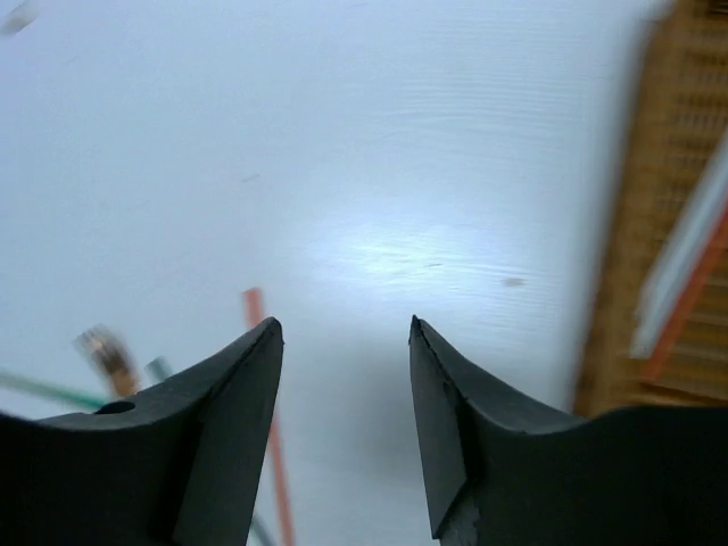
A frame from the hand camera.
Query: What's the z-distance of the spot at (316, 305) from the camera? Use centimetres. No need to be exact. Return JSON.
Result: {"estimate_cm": 32}
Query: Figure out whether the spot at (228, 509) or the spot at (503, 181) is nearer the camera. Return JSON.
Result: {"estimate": "spot at (228, 509)"}
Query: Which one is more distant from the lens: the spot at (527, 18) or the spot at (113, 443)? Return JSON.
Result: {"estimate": "spot at (527, 18)"}
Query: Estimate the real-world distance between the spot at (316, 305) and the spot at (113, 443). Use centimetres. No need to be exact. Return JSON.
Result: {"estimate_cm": 28}
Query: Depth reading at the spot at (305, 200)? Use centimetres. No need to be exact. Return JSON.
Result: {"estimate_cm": 33}
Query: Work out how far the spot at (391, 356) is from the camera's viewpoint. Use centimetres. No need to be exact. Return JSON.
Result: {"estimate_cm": 31}
